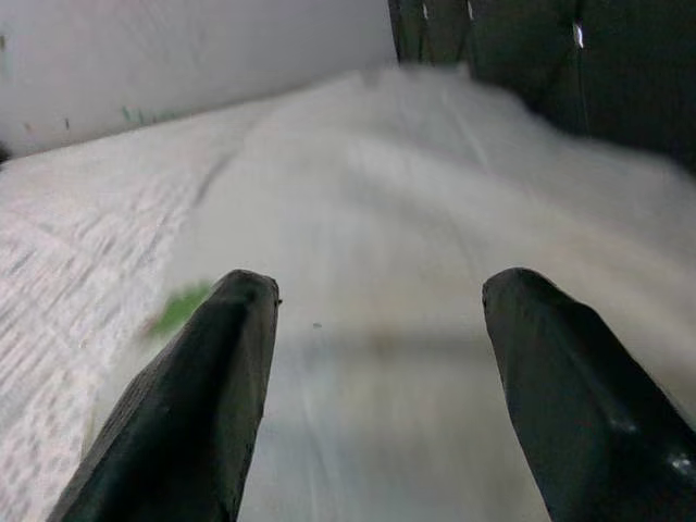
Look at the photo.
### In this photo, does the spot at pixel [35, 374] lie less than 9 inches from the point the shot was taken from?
No

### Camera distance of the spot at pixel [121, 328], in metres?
0.451 metres

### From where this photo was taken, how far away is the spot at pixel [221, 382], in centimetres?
6.3 centimetres

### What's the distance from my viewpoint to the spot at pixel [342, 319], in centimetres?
16.2 centimetres

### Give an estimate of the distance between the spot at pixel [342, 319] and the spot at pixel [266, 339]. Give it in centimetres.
7.2 centimetres

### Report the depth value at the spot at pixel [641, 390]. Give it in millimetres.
60 millimetres

